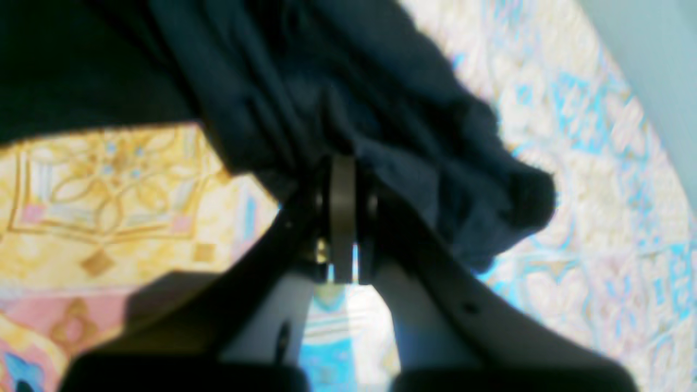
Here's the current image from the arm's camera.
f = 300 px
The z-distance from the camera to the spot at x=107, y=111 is eleven centimetres.
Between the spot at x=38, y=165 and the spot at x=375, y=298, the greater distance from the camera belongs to the spot at x=375, y=298.
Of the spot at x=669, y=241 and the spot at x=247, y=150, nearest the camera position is the spot at x=247, y=150.
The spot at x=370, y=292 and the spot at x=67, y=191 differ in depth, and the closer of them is the spot at x=67, y=191.
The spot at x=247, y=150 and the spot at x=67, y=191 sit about six centimetres from each other.
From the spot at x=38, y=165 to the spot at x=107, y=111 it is three centimetres.
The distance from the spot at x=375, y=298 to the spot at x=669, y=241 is thirty-six centimetres.
